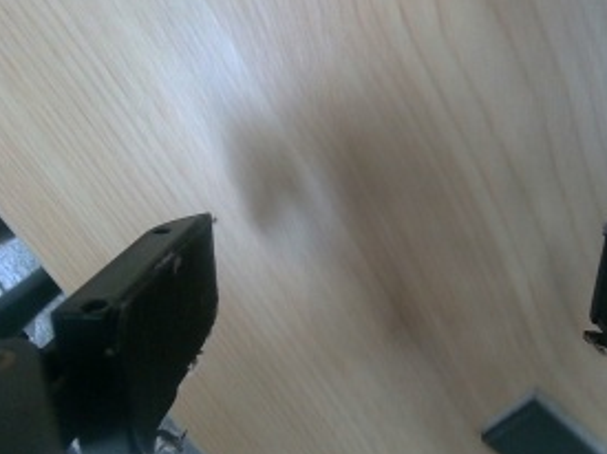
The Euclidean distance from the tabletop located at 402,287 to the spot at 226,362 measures 6 cm.
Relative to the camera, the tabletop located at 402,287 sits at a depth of 13 cm.
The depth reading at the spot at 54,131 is 12 cm.
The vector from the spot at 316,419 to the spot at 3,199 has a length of 11 cm.
